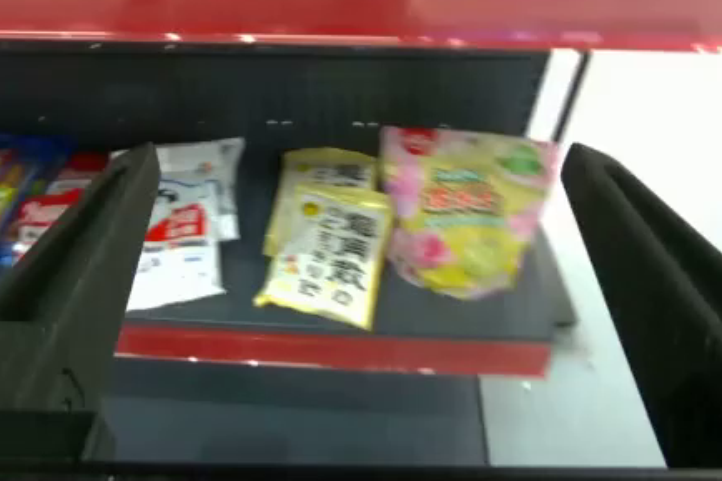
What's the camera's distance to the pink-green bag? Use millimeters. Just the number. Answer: 593
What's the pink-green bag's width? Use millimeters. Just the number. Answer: 155
